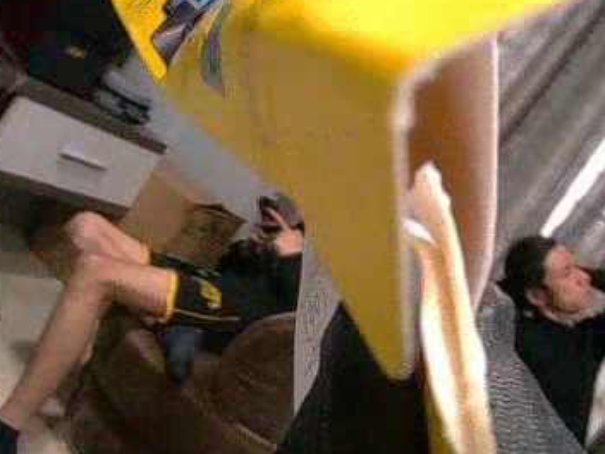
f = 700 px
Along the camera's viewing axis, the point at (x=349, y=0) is 84 mm out.
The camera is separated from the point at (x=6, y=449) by 1336 mm.
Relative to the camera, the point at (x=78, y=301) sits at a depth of 1277 mm.
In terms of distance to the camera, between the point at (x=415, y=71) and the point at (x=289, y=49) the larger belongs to the point at (x=289, y=49).
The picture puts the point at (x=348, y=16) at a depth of 80 mm.
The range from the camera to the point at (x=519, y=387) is 69 mm.
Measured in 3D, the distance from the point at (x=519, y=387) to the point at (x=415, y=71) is 34 mm.
